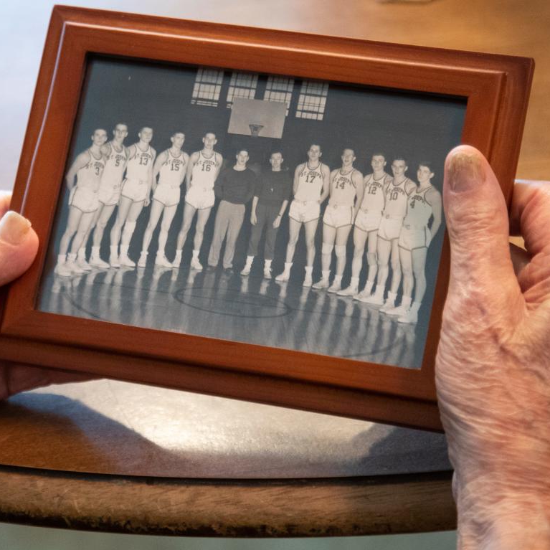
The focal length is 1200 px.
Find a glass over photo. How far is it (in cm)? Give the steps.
Position in the image: (254, 209)
Opposite edges: (54, 184), (443, 227)
Span in the image = sqrt((443 - 54)^2 + (227 - 184)^2) = 391 px
Real span: about 17.4 cm
Distance = focal length * real span / span in the image = 1200 * 17.4 / 391 = 53.4 cm
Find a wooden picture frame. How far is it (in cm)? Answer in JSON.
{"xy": [212, 353], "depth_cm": 52.2}
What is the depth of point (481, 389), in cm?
49.1
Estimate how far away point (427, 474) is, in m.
0.534
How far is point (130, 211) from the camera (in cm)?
54.5
